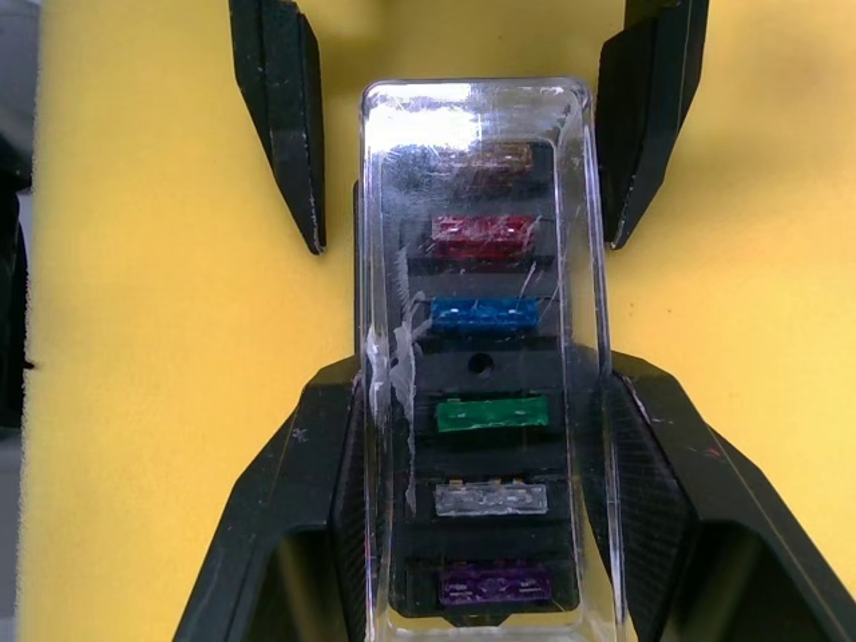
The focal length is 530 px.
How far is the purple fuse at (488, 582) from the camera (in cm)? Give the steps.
Physical span ≈ 1.8 cm
Endpoints: (441, 585), (549, 580)
Span in the image = √((549 − 441)² + (585 − 580)²) = 108 px
Distance from the camera = focal length × physical span / span in the image = 530 × 1.8 / 108 = 8.8 cm
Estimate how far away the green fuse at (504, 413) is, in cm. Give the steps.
Physical span ≈ 1.9 cm
Endpoints: (436, 415), (547, 412)
Span in the image = √((547 − 436)² + (415 − 412)²) = 111 px
Distance from the camera = focal length × physical span / span in the image = 530 × 1.9 / 111 = 9.1 cm
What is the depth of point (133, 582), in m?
0.112
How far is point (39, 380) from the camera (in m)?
0.116
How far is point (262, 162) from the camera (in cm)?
12.3
